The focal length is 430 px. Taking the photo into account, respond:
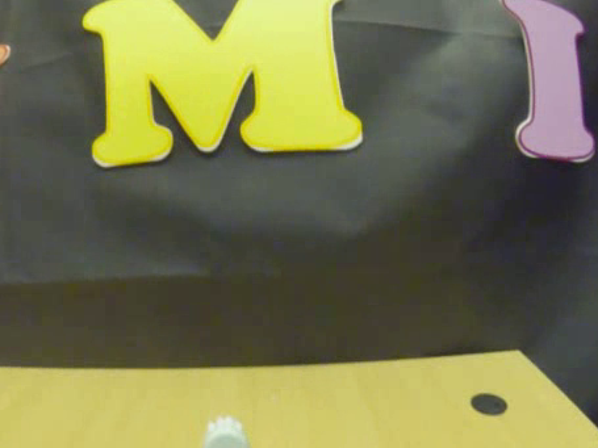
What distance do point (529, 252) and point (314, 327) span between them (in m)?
0.333

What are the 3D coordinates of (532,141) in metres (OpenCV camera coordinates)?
(0.313, -0.152, 0.519)

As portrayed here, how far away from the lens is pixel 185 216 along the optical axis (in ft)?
1.741

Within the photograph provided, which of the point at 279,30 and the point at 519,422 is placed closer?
the point at 519,422

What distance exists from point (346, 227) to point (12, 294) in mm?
481

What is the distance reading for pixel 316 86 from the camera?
521 millimetres

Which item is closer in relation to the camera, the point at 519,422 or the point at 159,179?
the point at 519,422

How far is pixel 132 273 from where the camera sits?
531 millimetres

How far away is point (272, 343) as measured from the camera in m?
0.565

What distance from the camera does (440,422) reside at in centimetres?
43.1

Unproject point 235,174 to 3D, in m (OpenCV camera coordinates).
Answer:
(-0.074, -0.072, 0.531)

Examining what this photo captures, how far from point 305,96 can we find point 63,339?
508 mm

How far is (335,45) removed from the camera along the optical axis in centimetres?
51.8

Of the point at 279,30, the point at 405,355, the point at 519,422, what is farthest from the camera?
the point at 405,355

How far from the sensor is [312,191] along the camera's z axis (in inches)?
20.90

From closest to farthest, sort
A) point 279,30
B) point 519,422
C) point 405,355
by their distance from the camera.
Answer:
point 519,422 < point 279,30 < point 405,355

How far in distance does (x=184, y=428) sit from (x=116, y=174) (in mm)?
375

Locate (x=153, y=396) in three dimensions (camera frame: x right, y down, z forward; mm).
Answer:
(-184, 241, 482)

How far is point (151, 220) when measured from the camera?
532 millimetres

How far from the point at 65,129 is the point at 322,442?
558 millimetres

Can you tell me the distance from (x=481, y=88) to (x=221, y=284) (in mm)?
455

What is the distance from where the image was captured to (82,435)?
38.7 centimetres
